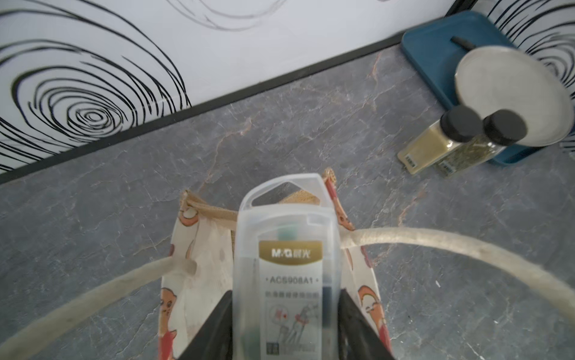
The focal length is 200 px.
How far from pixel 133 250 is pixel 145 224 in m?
0.04

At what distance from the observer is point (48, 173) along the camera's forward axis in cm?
31.0

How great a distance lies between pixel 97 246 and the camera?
0.28 meters

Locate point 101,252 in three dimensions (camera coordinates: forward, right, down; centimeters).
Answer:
(27.8, -25.7, 9.3)

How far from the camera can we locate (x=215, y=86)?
374mm

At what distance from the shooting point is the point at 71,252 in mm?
277

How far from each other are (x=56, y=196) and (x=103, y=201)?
69 millimetres

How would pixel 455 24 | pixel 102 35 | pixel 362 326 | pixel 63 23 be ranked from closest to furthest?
pixel 362 326 < pixel 63 23 < pixel 102 35 < pixel 455 24

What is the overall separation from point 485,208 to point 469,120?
166 mm

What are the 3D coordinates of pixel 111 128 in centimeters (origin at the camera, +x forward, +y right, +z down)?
(35.3, -30.7, -8.4)

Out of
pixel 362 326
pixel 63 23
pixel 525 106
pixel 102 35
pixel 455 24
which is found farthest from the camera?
pixel 455 24

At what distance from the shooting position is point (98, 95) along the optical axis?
0.31 metres

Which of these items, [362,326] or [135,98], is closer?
[362,326]

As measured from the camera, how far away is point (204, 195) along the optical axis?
12.21 inches

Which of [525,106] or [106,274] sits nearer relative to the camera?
[106,274]

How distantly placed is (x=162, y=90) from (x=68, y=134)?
0.16 meters

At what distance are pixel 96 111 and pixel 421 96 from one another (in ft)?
1.85

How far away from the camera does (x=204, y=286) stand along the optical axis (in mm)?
192

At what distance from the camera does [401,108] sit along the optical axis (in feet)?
1.24

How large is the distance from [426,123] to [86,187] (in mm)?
570

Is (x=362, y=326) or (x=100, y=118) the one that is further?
(x=100, y=118)

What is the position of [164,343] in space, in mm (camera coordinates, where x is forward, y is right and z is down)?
(133, -82, 102)

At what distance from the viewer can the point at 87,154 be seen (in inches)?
12.73
